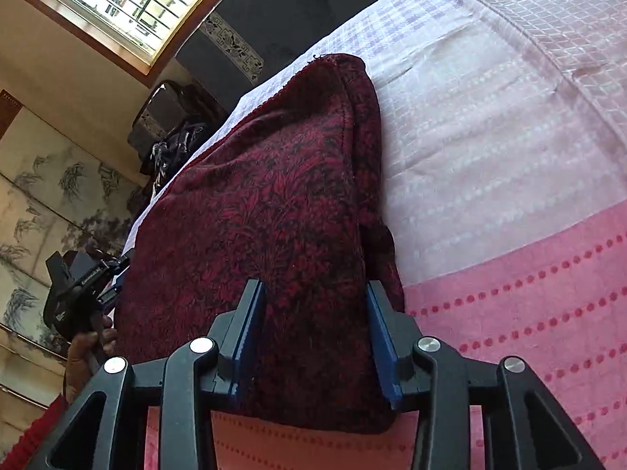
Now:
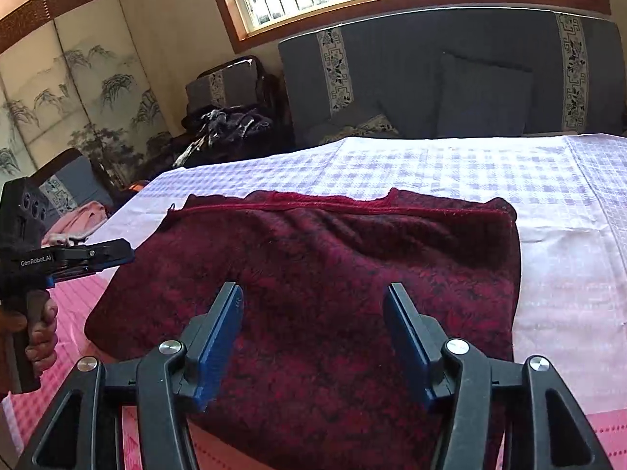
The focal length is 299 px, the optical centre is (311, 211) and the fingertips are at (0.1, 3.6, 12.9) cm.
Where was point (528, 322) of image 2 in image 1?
[410, 156]
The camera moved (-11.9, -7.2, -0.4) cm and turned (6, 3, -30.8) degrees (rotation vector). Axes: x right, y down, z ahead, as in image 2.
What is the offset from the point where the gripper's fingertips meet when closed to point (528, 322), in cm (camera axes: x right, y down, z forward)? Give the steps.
Match in image 1: (410, 156)
Lens distortion: too large to triangulate
Depth by eye ≈ 18.1 cm
Right of the camera ≈ 17.4 cm
Down from the camera ≈ 8.9 cm
From the fingertips = (right, down, depth) - fingertips = (17.4, 8.9, 18.1) - (0.1, 3.6, 12.9) = (17.3, 5.3, 5.2) cm
Between the fingers? no
